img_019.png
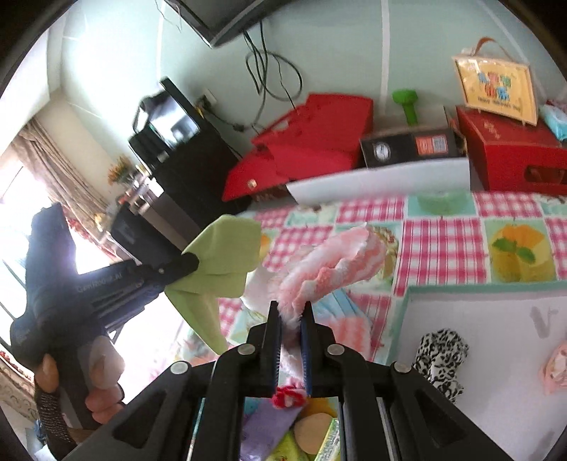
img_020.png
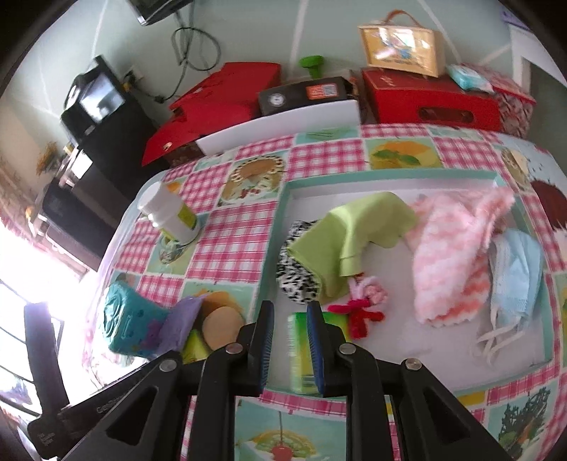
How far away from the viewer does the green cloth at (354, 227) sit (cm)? 17.4 cm
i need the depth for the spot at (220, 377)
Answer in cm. 6.1 cm
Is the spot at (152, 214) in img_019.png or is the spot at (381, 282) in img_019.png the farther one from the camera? The spot at (152, 214) in img_019.png
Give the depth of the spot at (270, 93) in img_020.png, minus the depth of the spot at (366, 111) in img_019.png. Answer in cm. -6.2 cm
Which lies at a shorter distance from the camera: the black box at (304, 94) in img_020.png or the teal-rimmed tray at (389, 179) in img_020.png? The teal-rimmed tray
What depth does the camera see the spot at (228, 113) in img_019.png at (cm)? 73.2 cm
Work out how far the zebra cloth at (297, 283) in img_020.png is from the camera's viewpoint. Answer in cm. 18.7 cm
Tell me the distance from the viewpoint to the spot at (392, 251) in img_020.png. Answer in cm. 20.2 cm
